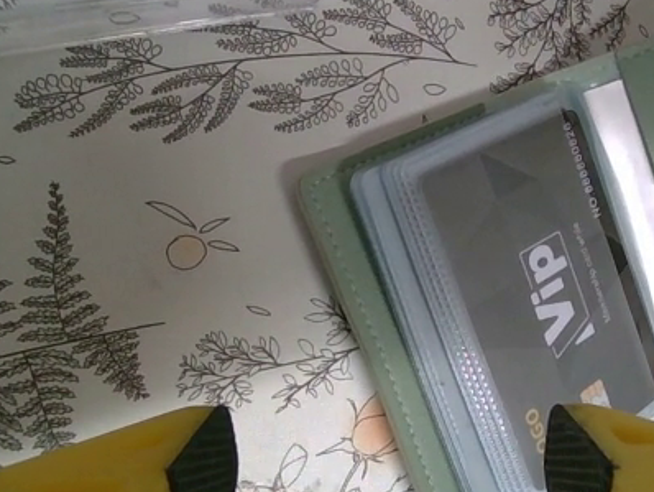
How far must the jaws travel forward to reach the level of the grey card @ [516, 206] in centimetres?
Answer: around 7.9 centimeters
Looking at the gripper, is the grey card @ [516, 206] off to its left or its right?
Answer: right
